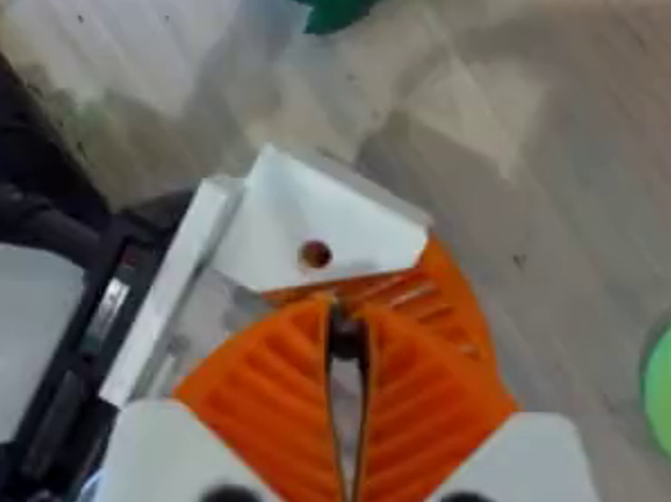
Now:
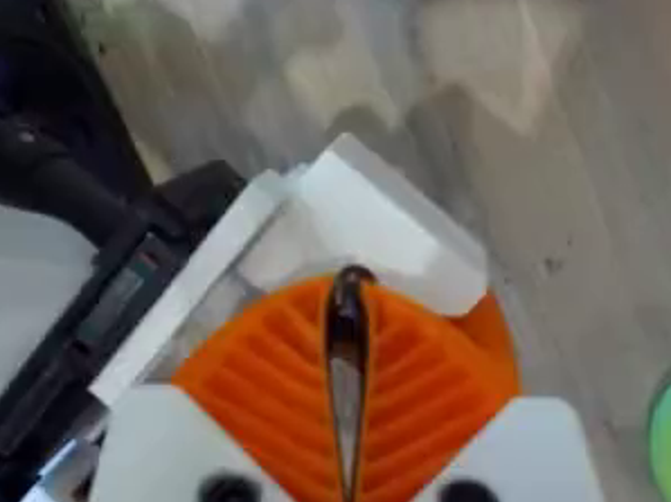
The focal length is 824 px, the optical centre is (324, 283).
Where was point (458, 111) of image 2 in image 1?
[405, 136]
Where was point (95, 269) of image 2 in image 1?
[85, 286]
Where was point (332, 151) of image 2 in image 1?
[271, 147]
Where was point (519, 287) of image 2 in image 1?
[493, 286]
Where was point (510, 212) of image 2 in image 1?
[469, 219]
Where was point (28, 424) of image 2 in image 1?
[51, 444]
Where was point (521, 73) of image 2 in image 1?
[451, 93]
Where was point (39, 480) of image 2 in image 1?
out of view
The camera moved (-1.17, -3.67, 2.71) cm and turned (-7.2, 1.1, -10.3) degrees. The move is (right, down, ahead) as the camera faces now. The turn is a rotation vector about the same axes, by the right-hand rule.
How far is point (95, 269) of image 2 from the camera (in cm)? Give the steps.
Same point in image 1: (85, 286)
Lens distortion: small
Corrected for the turn = (85, 286) rotated by (7.2, -1.1, 10.3) degrees = (78, 137)
Disparity in y = 137 - 269 = -132 px
Pixels from centre = 137 - 283 = -146 px
Depth = (focal length * move down - pixels from centre * move ahead) / disparity = (824 * (-3.67) - (-146) * 2.71) / (-132) = (-3024.08 - (-395.66)) / (-132) = -2628.42 / (-132) = 19.9 cm
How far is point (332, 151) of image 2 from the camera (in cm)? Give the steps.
Same point in image 1: (271, 147)
Lens distortion: small
Corrected for the turn = (271, 147) rotated by (7.2, -1.1, 10.3) degrees = (289, 29)
Disparity in y = 29 - 151 = -122 px
Pixels from centre = 29 - 283 = -254 px
Depth = (focal length * move down - pixels from centre * move ahead) / disparity = (824 * (-3.67) - (-254) * 2.71) / (-122) = (-3024.08 - (-688.34)) / (-122) = -2335.74 / (-122) = 19.1 cm
